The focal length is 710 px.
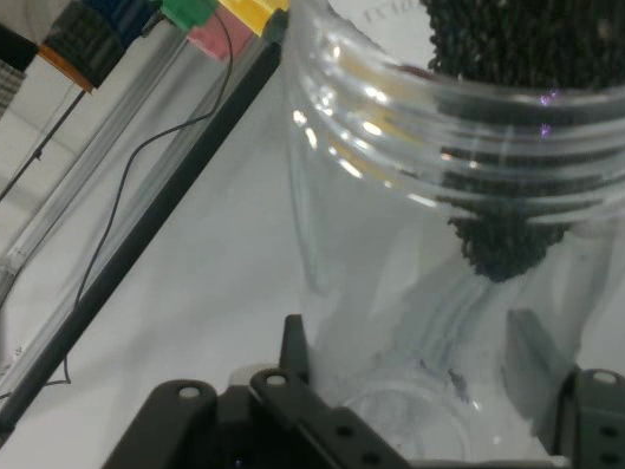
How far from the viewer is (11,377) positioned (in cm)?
218.1

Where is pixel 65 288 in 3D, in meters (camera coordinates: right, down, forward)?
(-0.818, 0.180, 2.360)

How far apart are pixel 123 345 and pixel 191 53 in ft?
4.88

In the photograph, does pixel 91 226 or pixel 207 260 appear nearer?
pixel 207 260

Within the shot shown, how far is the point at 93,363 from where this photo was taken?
1681mm

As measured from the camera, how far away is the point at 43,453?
160.7cm

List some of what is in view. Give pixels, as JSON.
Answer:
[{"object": "clear plastic jar", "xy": [468, 169]}]

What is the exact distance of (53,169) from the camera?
3.19 metres

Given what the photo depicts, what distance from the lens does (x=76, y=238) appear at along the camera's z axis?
2.60 m

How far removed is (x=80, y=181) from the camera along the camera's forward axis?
3002mm

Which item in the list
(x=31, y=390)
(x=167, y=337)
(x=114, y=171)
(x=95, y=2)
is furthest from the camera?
(x=114, y=171)

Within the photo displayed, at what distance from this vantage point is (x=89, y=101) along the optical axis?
3160mm

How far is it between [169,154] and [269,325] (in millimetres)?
1162

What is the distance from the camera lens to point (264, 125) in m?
1.76

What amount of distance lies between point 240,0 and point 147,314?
3.125 ft

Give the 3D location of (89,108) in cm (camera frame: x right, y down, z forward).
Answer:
(-99.9, -56.7, 316.9)

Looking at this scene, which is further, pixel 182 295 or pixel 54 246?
pixel 54 246

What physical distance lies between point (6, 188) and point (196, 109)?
1268 millimetres
